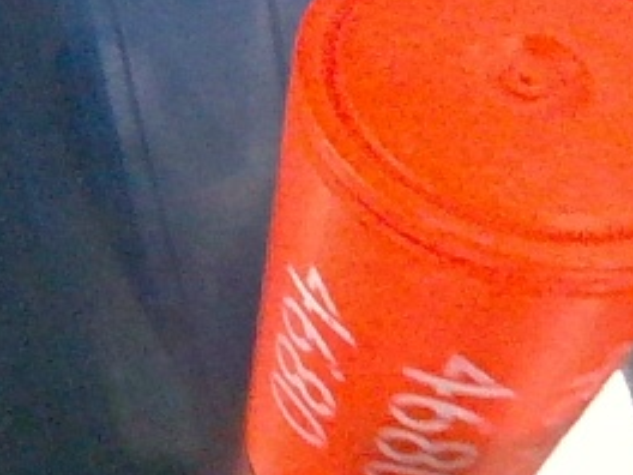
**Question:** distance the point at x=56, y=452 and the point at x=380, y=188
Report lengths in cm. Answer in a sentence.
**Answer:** The real-world distance between the point at x=56, y=452 and the point at x=380, y=188 is approximately 10 centimetres.

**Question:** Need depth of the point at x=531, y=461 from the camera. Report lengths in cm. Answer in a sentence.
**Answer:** The range from the camera to the point at x=531, y=461 is 13 centimetres.

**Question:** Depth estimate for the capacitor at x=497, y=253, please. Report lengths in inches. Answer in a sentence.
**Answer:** The camera is separated from the capacitor at x=497, y=253 by 3 inches.

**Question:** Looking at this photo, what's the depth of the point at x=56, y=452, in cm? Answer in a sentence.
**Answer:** From the viewpoint of this photo, the point at x=56, y=452 is 17 centimetres away.

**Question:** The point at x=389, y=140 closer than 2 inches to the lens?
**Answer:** No

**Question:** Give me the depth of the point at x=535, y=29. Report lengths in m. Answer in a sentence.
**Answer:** The point at x=535, y=29 appears at a camera distance of 0.11 metres.

